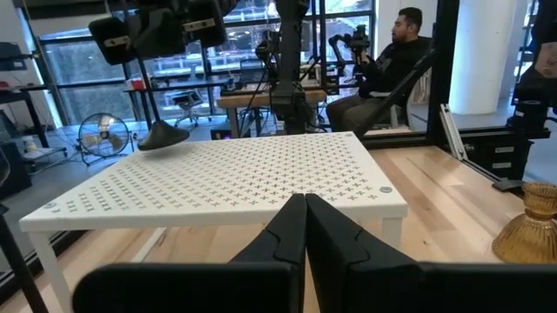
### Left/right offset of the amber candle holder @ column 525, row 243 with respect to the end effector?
right: 11.0 inches

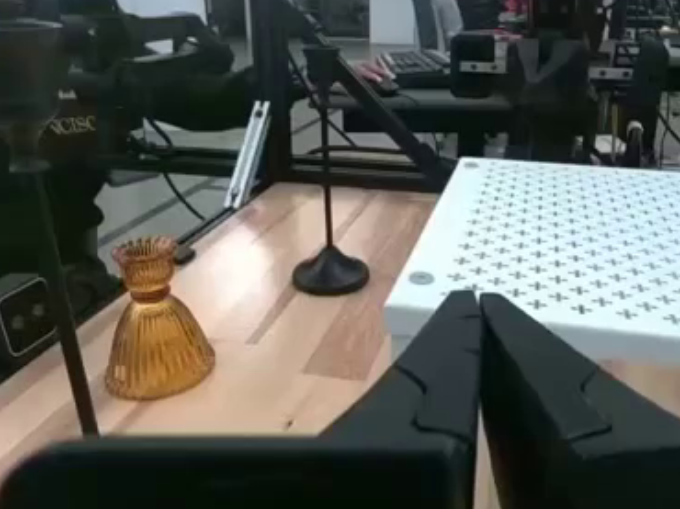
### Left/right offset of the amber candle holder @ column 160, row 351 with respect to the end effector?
left: 6.9 inches

